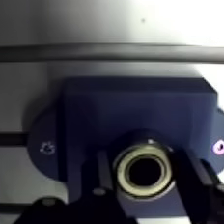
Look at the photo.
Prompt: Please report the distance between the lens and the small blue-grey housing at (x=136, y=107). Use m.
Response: 0.180 metres

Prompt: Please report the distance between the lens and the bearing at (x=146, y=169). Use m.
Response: 0.184 metres

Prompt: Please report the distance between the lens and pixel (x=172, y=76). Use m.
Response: 0.196 metres

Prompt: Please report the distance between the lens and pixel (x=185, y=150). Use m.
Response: 0.176 metres

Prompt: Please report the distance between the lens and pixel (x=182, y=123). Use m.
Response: 0.184 metres

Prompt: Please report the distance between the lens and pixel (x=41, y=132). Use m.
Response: 0.196 metres

